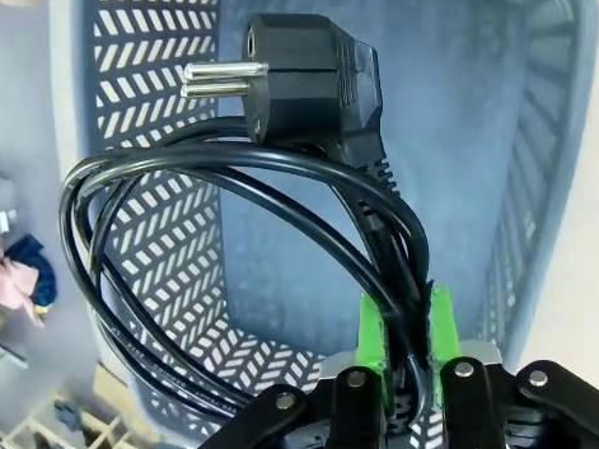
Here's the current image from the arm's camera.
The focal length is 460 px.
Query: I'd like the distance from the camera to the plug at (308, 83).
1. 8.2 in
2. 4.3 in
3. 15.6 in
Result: 2
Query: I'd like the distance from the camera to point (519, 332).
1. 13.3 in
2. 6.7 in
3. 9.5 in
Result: 2
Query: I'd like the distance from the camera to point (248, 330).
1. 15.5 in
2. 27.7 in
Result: 1
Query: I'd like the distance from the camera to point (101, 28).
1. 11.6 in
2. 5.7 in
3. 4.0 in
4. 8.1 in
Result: 4
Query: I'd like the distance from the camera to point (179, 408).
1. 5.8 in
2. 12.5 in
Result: 2
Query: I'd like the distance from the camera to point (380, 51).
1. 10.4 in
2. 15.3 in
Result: 1
